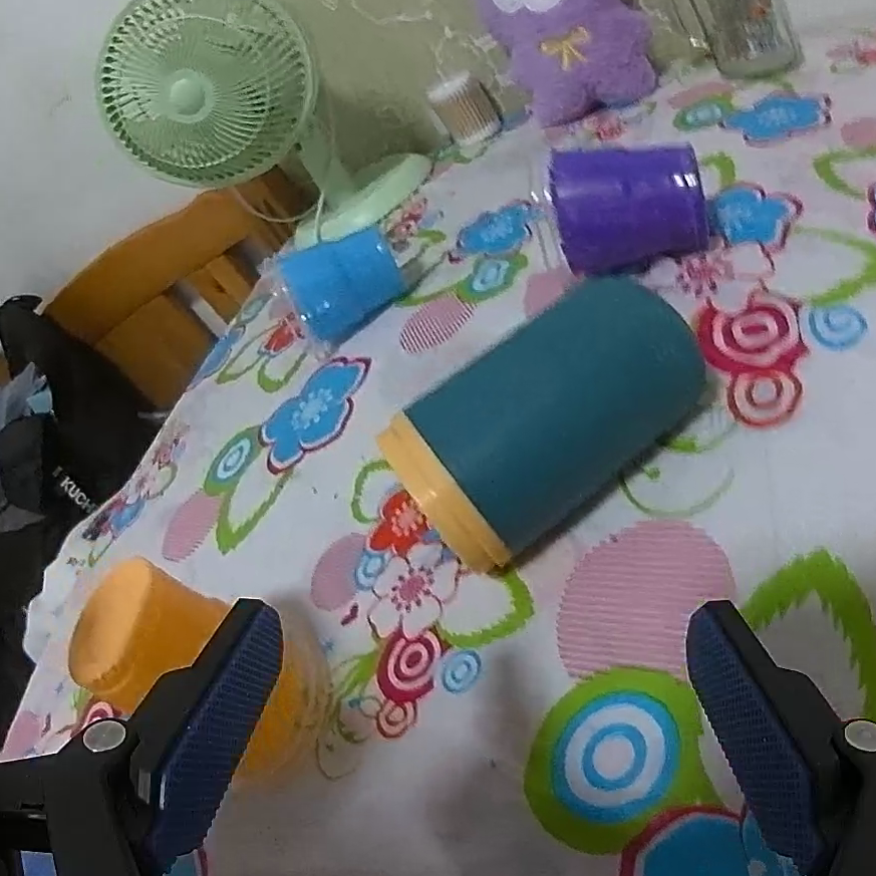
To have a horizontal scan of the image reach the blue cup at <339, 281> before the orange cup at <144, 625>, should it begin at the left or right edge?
right
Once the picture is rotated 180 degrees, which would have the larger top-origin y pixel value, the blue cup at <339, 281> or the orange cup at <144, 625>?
the blue cup
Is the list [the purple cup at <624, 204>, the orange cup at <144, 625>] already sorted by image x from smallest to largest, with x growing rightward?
no
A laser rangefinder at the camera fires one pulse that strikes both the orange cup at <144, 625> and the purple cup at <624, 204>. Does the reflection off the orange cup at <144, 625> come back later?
no
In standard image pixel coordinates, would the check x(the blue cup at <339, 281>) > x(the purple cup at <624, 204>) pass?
no
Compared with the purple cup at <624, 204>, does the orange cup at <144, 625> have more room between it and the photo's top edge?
yes
